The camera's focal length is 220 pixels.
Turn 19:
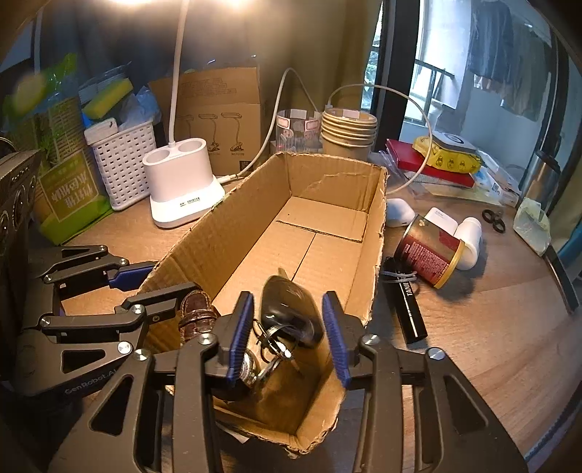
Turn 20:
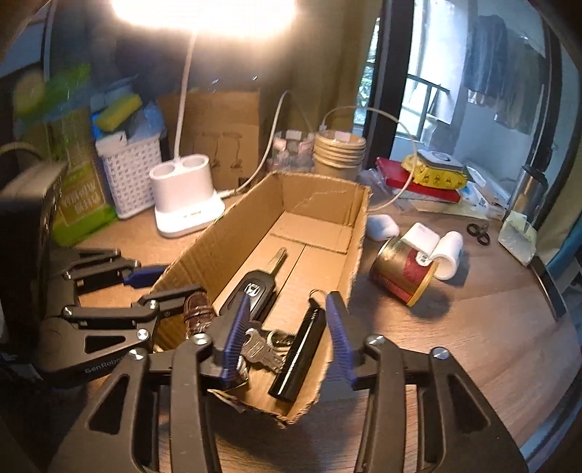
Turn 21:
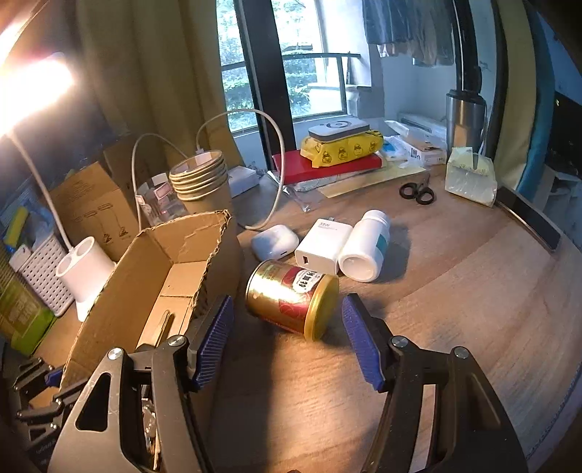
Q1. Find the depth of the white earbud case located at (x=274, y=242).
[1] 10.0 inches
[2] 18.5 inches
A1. 1

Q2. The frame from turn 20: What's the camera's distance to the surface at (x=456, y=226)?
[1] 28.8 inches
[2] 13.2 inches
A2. 2

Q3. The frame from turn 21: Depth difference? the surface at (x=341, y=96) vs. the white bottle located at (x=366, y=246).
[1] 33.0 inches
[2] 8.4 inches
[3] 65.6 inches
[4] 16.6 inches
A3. 3

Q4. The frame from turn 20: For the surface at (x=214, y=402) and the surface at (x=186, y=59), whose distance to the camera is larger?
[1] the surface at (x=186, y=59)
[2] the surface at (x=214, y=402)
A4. 1

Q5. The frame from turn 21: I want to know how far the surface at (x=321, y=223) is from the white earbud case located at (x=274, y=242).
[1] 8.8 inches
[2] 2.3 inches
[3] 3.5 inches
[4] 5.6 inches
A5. 2

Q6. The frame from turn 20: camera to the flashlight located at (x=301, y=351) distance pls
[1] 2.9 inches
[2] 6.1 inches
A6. 2

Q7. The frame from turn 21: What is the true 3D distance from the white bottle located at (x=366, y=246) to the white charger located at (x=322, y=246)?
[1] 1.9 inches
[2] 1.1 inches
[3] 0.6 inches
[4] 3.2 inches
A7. 1

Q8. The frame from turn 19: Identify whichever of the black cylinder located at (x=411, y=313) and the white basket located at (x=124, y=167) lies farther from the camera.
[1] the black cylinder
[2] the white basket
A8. 2

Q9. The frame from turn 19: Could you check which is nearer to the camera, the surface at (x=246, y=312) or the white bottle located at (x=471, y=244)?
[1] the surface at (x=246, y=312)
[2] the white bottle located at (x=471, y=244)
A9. 1

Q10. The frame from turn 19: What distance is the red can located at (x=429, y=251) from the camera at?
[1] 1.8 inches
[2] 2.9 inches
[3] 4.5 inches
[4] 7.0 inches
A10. 4

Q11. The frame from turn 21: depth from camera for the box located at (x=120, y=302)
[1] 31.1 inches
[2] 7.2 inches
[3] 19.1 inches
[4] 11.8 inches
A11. 2

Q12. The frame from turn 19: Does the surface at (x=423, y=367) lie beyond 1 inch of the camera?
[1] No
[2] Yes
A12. 2

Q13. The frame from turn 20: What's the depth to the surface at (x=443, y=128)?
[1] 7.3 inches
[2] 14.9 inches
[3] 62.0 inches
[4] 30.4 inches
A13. 3

